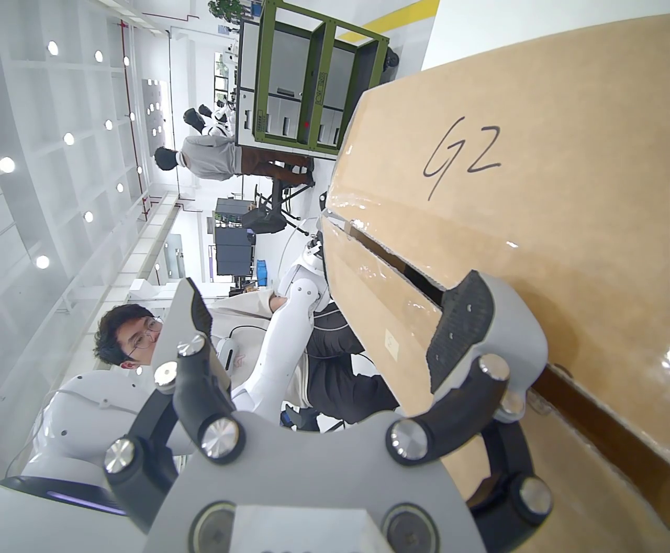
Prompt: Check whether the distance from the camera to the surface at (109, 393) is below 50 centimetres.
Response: Yep.

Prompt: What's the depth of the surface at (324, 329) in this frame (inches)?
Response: 37.6 inches.

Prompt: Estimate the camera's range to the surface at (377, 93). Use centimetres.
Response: 20.6 centimetres.

